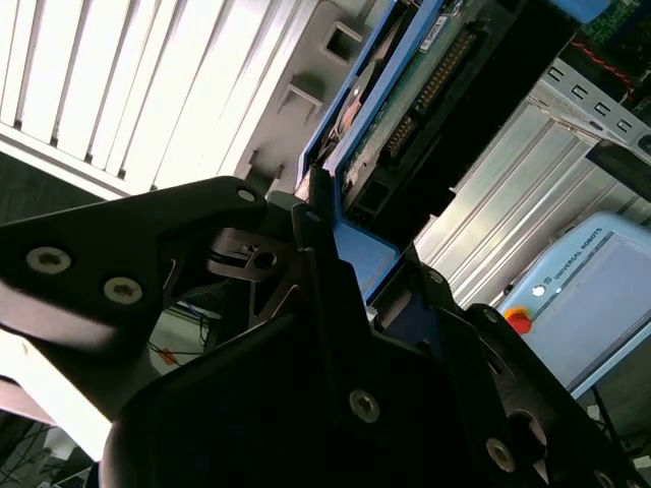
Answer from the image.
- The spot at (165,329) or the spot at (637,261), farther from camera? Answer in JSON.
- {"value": "spot at (165,329)"}
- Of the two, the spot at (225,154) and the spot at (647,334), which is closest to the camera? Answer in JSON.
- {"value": "spot at (225,154)"}
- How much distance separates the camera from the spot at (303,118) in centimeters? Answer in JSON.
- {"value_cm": 43}
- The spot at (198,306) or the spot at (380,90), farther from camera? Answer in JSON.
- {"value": "spot at (198,306)"}
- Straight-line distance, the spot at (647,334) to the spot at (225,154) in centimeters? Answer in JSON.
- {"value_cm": 64}
